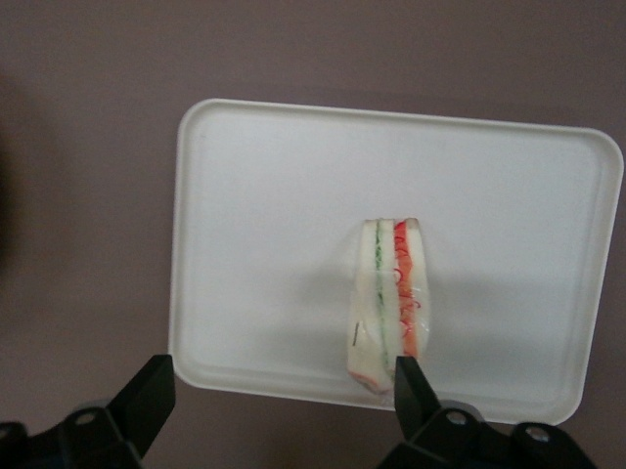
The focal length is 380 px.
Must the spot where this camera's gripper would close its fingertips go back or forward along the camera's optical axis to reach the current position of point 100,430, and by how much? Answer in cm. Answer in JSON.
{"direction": "back", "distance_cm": 6.4}

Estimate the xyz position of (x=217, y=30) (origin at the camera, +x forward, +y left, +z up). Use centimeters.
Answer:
(33.1, 8.6, 18.4)

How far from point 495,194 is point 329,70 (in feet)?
0.591

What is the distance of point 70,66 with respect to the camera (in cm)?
34.4

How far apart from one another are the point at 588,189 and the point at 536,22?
145 millimetres

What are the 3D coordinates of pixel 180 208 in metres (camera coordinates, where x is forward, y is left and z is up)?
(0.349, 0.124, 0.029)

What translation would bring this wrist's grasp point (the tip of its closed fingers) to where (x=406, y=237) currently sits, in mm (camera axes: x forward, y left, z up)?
(142, -85, 54)

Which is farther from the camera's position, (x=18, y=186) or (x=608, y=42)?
(x=18, y=186)

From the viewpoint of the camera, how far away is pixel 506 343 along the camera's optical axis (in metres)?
0.342

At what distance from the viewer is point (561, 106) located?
317 mm

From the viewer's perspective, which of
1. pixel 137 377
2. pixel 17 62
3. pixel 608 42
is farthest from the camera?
pixel 17 62

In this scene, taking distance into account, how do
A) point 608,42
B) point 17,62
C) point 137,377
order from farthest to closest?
point 17,62, point 608,42, point 137,377

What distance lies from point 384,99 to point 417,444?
29.4 centimetres

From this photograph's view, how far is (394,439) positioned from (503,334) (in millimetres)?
142

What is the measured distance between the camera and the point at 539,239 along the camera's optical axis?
1.083 feet

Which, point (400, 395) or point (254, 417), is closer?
point (400, 395)

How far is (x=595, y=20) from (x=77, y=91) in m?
0.449

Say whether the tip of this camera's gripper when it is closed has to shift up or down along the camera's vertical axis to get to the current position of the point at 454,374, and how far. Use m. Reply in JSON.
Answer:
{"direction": "down", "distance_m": 0.072}

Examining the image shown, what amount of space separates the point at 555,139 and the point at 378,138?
149 mm

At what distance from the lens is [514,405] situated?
1.141 ft

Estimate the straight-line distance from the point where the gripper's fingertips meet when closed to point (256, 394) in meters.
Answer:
0.228

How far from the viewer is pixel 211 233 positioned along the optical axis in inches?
13.80

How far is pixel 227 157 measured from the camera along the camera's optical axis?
0.342 m

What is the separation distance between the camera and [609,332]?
13.18 inches

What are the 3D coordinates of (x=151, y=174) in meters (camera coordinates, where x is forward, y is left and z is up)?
(0.350, 0.152, 0.060)

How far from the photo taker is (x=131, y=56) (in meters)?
0.339

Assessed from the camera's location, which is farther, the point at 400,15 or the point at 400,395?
the point at 400,15
